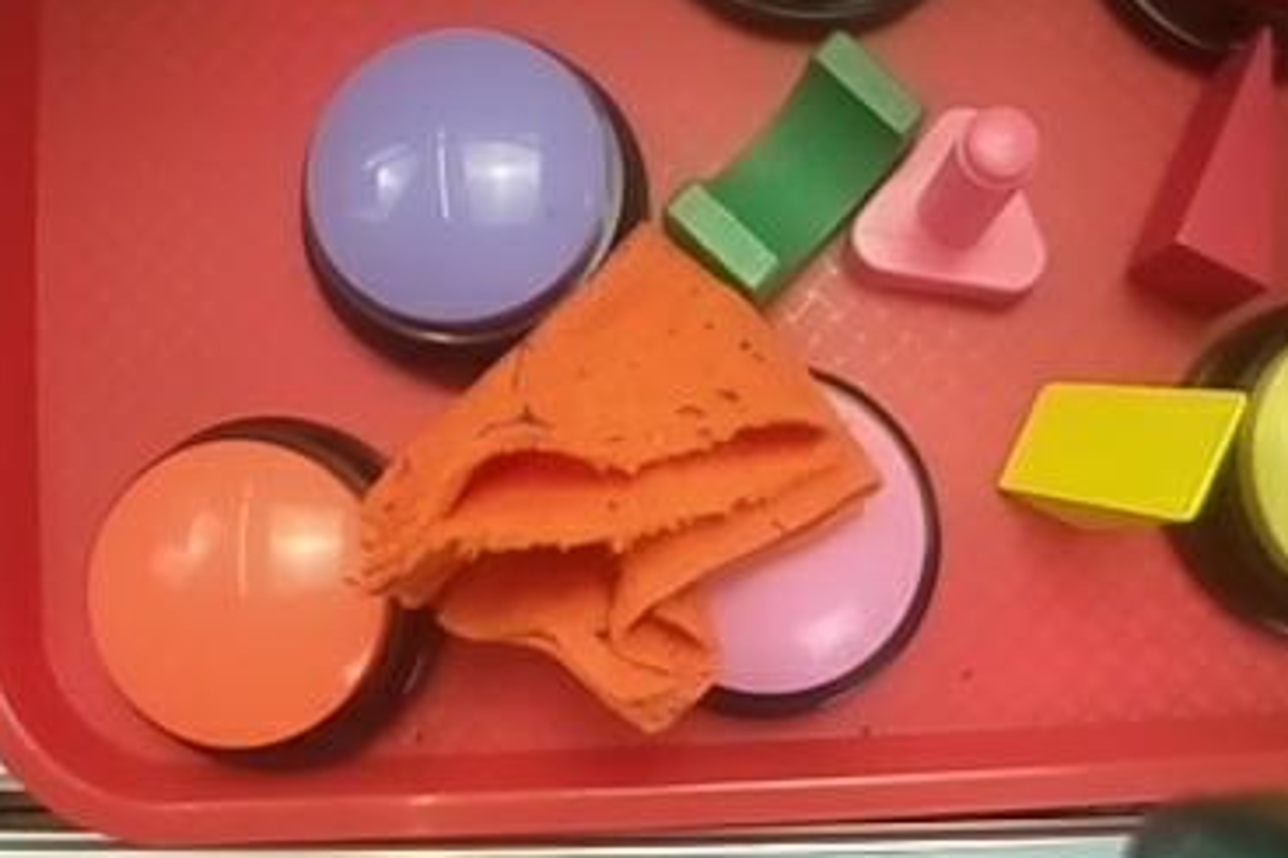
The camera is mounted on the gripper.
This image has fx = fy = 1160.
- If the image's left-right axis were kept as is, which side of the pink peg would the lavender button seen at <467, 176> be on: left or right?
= left
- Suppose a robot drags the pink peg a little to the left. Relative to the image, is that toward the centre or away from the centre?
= toward the centre
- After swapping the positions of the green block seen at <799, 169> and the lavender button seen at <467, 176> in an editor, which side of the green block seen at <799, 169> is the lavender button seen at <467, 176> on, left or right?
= right
